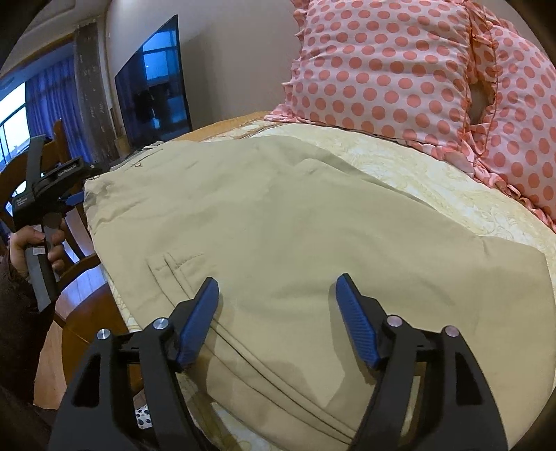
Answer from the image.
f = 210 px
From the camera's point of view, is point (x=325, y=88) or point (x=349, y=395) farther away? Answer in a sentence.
Between point (x=349, y=395) and point (x=325, y=88), the one lying at greater depth is point (x=325, y=88).

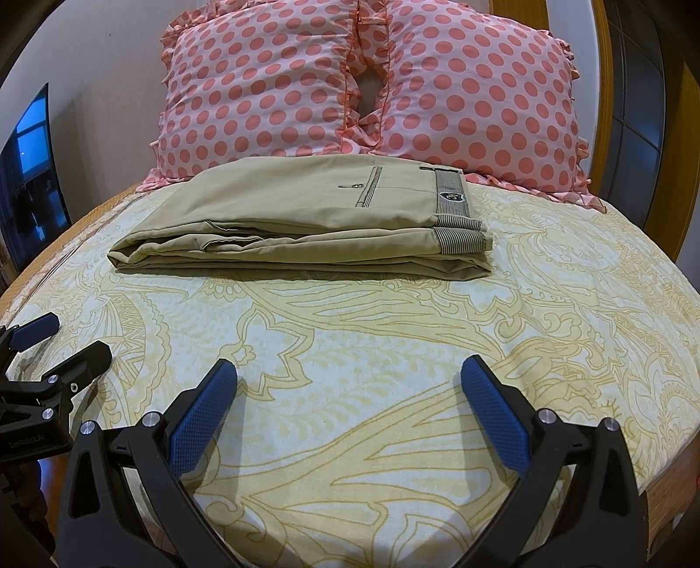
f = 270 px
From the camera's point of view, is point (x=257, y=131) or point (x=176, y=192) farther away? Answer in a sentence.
Between point (x=176, y=192) and point (x=257, y=131), the one lying at greater depth is point (x=257, y=131).

